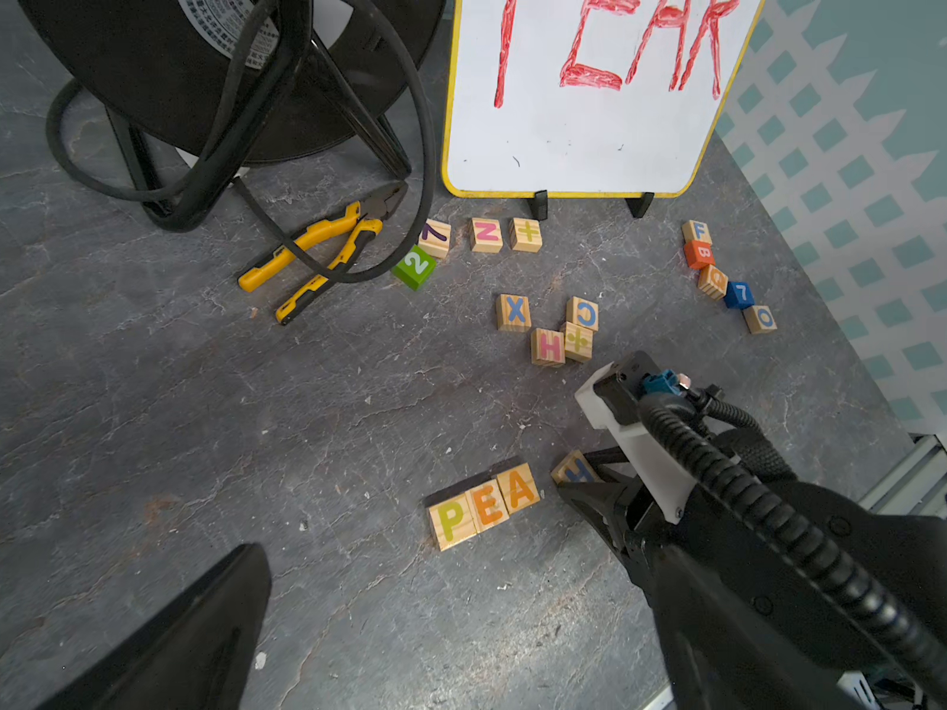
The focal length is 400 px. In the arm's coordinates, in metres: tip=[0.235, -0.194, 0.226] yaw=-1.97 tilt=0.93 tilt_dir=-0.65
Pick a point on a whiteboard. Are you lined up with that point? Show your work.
Whiteboard: at (584, 139)
Going straight down, the gripper lands at: (365, 545)
Offset right in the image: about 0.185 m
Offset up in the image: about 0.357 m
Image right, in the arm's axes = (cos(yaw), sin(yaw)) = (cos(-1.97), sin(-1.97)) = (-0.389, -0.921)
Image up, in the arm's axes = (-sin(yaw), cos(yaw)) = (0.921, -0.389)
Move = offset right * image right + offset up * image up = 0.185 * (-0.389, -0.921) + 0.357 * (0.921, -0.389) = (0.257, -0.309) m
Goal = tip + move = (0.235, -0.194) + (0.257, -0.309) = (0.492, -0.503) m
Distance to move = sqrt(0.257^2 + (-0.309)^2) = 0.402 m
Lined up (within 0.02 m)? 0.402 >= 0.02, so no
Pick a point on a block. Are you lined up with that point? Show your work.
Block: at (450, 516)
Going straight down, the gripper lands at: (365, 545)
Offset right in the image: about 0.059 m
Offset up in the image: about 0.018 m
Image right, in the arm's axes = (cos(yaw), sin(yaw)) = (cos(-1.97), sin(-1.97)) = (-0.389, -0.921)
Image up, in the arm's axes = (-sin(yaw), cos(yaw)) = (0.921, -0.389)
Move = offset right * image right + offset up * image up = 0.059 * (-0.389, -0.921) + 0.018 * (0.921, -0.389) = (-0.006, -0.061) m
Goal = tip + move = (0.235, -0.194) + (-0.006, -0.061) = (0.229, -0.255) m
Distance to move = sqrt((-0.006)^2 + (-0.061)^2) = 0.061 m
Lined up (within 0.02 m)? 0.061 >= 0.02, so no
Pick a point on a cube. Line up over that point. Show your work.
Cube: at (414, 267)
Going straight down, the gripper lands at: (365, 545)
Offset right in the image: about 0.023 m
Offset up in the image: about 0.211 m
Image right, in the arm's axes = (cos(yaw), sin(yaw)) = (cos(-1.97), sin(-1.97)) = (-0.389, -0.921)
Image up, in the arm's axes = (-sin(yaw), cos(yaw)) = (0.921, -0.389)
Move = offset right * image right + offset up * image up = 0.023 * (-0.389, -0.921) + 0.211 * (0.921, -0.389) = (0.185, -0.103) m
Goal = tip + move = (0.235, -0.194) + (0.185, -0.103) = (0.420, -0.297) m
Distance to move = sqrt(0.185^2 + (-0.103)^2) = 0.212 m
Already lined up (within 0.02 m)? 0.212 >= 0.02, so no
